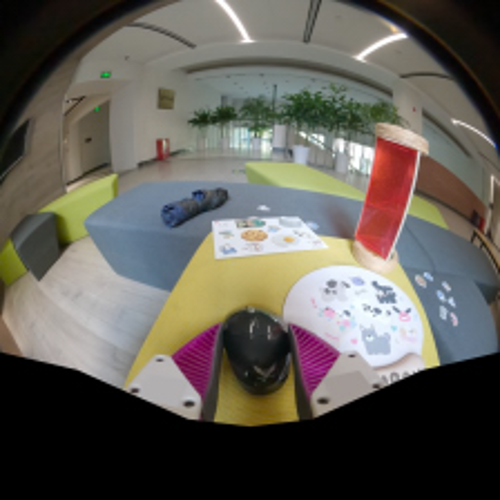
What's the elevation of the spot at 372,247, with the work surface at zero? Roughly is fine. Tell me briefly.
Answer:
Its height is 1 inch.
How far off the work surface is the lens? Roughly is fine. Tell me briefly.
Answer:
It's 8 inches up.
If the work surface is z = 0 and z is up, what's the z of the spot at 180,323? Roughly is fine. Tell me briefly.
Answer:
It's 0 inches up.
